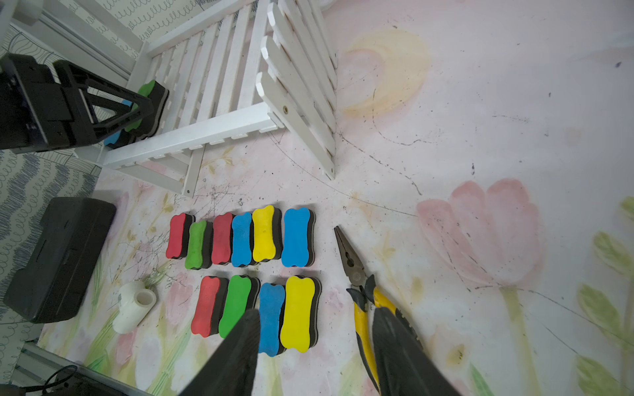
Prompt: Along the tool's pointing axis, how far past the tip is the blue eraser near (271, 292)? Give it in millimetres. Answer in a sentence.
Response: The forward distance from the fingertips along the gripper's axis to the blue eraser near (271, 292) is 132 millimetres.

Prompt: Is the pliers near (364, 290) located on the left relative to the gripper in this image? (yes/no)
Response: no

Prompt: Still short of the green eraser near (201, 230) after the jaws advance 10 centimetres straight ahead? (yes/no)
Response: yes

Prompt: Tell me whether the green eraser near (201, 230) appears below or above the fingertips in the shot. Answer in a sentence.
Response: The green eraser near (201, 230) appears above the fingertips in the shot.

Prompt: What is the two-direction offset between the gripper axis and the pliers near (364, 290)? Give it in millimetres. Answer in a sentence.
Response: In the gripper frame, pointing the fingers straight at the pliers near (364, 290) calls for a shift of 53 millimetres to the right and 106 millimetres down.

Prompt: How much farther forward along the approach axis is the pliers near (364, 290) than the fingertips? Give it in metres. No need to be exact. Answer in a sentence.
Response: The forward distance from the fingertips along the gripper's axis to the pliers near (364, 290) is 0.11 metres.

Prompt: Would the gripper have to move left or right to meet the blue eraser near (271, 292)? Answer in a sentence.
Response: To bring the tool in line with the blue eraser near (271, 292), nudge it left.

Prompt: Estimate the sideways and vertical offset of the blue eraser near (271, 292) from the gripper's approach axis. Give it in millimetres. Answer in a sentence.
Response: The sideways and vertical offset from the gripper's axis to the blue eraser near (271, 292) is 54 millimetres to the left and 137 millimetres down.

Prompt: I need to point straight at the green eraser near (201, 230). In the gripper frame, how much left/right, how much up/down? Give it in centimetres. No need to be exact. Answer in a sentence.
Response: Aligning the claw with the green eraser near (201, 230) in the end effector's frame takes 18 centimetres to the left and 12 centimetres down.

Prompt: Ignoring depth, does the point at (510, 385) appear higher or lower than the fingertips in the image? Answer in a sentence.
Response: The point at (510, 385) is lower in the image.

